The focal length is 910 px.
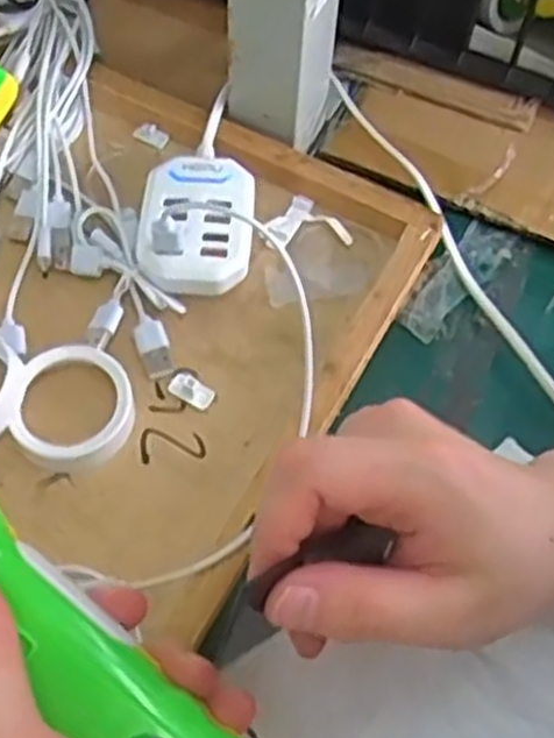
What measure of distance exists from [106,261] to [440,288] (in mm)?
161

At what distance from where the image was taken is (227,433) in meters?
0.394

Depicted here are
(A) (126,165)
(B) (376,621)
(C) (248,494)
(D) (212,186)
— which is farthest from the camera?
(A) (126,165)

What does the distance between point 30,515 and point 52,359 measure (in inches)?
2.57

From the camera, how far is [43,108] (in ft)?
1.477

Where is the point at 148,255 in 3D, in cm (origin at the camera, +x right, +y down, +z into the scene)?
(-5.9, -5.2, 40.9)

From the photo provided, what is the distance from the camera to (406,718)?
13.66 inches

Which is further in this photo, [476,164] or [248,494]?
[476,164]

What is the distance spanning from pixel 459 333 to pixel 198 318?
0.406 feet

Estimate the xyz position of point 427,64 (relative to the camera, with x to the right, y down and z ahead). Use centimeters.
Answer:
(8.5, -17.1, 50.2)

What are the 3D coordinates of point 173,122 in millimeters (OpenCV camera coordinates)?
(-54, -129, 465)

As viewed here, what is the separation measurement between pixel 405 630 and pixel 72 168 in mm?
288

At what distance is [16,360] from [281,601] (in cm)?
18.4

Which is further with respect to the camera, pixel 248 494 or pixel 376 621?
pixel 248 494

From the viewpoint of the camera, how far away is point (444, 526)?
10.74 inches

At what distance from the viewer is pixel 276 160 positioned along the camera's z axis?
0.448 meters

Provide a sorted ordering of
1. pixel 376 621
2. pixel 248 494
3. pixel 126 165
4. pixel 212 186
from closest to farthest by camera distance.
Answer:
pixel 376 621 → pixel 248 494 → pixel 212 186 → pixel 126 165

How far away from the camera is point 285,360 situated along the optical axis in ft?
1.355

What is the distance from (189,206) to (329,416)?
119 mm

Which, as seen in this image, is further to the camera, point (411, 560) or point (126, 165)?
point (126, 165)

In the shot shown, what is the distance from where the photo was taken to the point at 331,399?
0.388 metres

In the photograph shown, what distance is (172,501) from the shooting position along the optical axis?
0.378m

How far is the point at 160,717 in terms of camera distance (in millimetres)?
264
